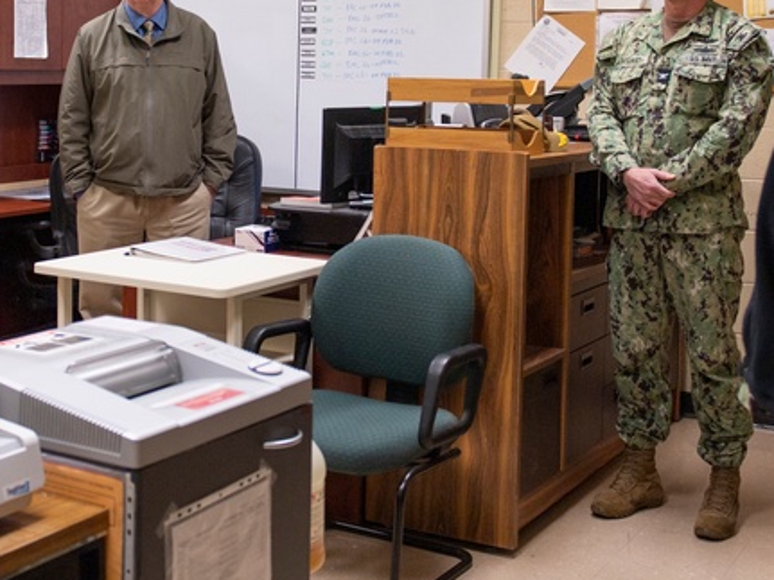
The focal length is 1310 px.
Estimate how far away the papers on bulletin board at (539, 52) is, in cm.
492.2
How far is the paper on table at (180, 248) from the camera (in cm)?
364.8
